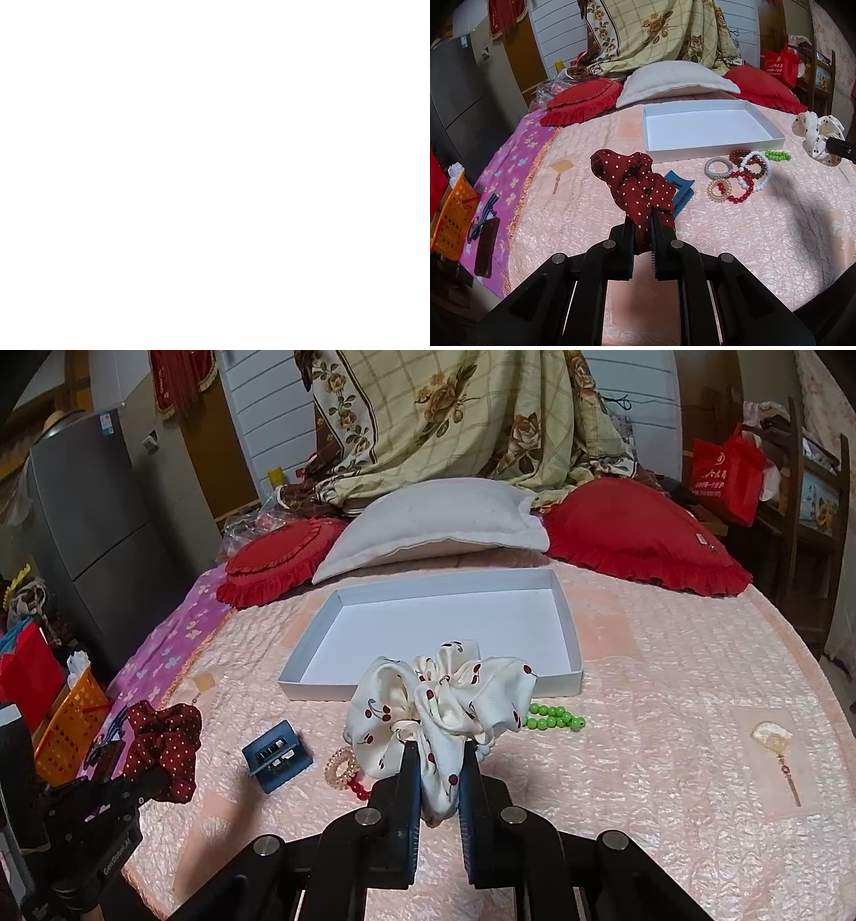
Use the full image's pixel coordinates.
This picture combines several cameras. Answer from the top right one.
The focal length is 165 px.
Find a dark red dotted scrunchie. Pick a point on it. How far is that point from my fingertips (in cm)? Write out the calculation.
Where the fingertips would meet: pixel (640, 217), depth ~ 13.1 cm
Dark red dotted scrunchie: pixel (635, 181), depth ~ 13.3 cm
Forward = object depth - fingertip depth = 13.3 - 13.1 = 0.2 cm
Right of the fingertips ~ -0.4 cm
Down from the fingertips ~ -2.9 cm
Straight-line distance = sqrt(forward**2 + right**2 + down**2) = sqrt(0.2**2 + (-0.4)**2 + (-2.9)**2) = 2.9 cm
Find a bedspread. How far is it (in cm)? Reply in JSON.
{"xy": [736, 240], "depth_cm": 18.9}
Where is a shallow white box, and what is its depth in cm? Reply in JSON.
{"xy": [712, 152], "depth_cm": 29.7}
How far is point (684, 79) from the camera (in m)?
0.457
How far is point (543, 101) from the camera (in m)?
0.753
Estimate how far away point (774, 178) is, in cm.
24.0
